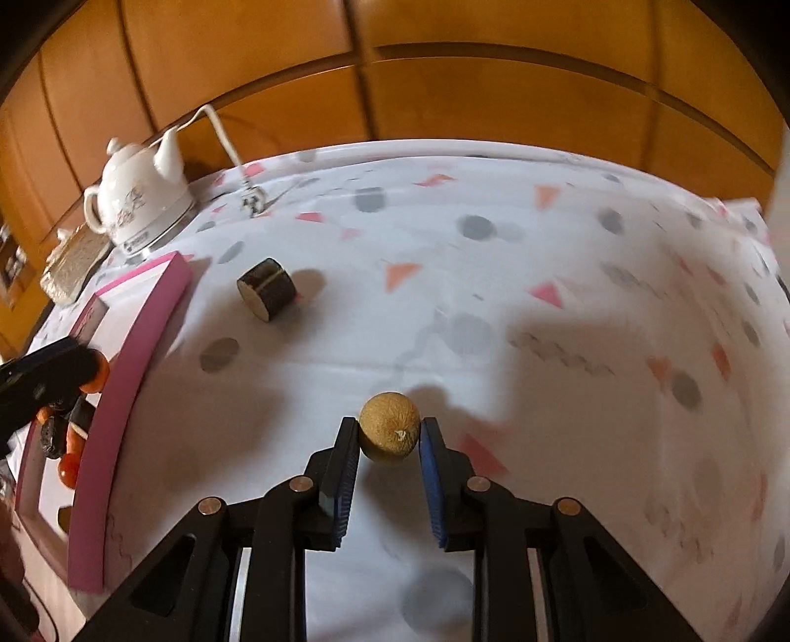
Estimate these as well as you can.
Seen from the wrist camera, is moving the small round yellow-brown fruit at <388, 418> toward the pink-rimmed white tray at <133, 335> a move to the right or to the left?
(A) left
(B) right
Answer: (A) left
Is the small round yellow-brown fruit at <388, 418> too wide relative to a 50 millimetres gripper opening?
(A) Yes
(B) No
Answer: (B) No
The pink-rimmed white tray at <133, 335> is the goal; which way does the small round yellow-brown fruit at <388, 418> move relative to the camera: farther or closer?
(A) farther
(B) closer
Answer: (A) farther
